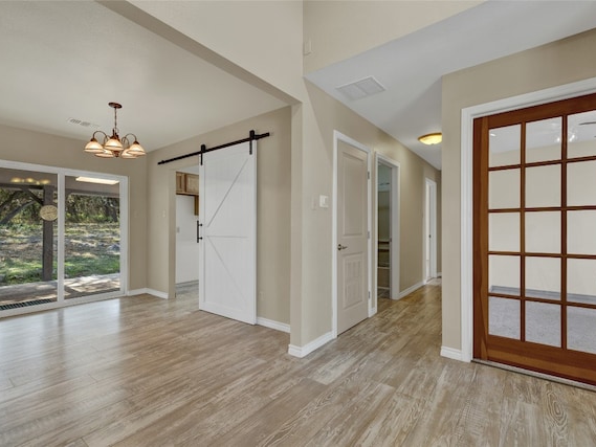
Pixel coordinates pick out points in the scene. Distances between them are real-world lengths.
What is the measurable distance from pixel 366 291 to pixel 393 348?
3.25 feet

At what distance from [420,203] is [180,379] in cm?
519

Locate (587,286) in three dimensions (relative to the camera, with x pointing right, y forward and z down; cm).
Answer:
(220, 226, 48)

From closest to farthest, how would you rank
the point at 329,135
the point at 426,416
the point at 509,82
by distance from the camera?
the point at 426,416, the point at 509,82, the point at 329,135

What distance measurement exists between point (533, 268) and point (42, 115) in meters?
5.65

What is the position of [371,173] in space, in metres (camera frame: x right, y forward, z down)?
(1.01, 4.03, -0.69)

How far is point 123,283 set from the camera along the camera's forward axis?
17.2ft

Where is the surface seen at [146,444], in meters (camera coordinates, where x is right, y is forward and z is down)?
(-0.86, 1.62, 1.25)

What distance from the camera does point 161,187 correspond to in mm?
5163

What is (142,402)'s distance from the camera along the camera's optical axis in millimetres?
2016

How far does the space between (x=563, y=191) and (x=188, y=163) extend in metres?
4.58

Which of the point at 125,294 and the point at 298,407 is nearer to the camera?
the point at 298,407

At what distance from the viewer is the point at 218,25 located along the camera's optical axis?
1970mm

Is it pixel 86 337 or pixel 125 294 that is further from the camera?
pixel 125 294

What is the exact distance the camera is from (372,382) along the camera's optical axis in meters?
2.30

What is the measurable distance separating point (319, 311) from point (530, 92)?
2.63 metres

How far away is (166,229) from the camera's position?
5075mm

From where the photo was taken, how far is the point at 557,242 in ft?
7.73

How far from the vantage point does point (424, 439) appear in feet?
5.54

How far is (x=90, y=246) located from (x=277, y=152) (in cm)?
381

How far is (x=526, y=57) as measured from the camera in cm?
237

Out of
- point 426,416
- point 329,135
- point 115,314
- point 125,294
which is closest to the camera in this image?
point 426,416

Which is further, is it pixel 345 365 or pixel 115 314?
pixel 115 314
